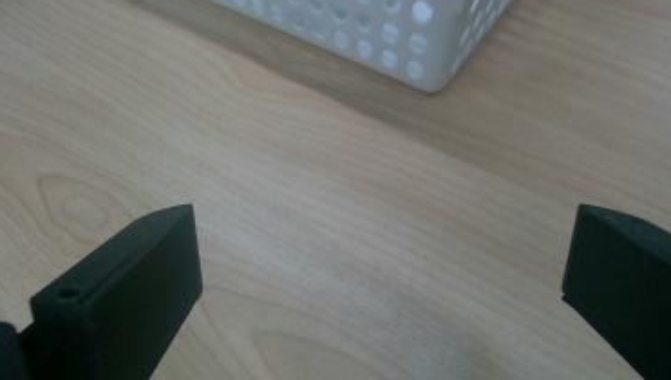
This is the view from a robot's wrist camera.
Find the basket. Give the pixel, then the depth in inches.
(389, 29), 6.9 in
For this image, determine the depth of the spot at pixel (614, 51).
8.1 in, roughly.
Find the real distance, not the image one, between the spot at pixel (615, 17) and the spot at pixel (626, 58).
Around 1.4 in.
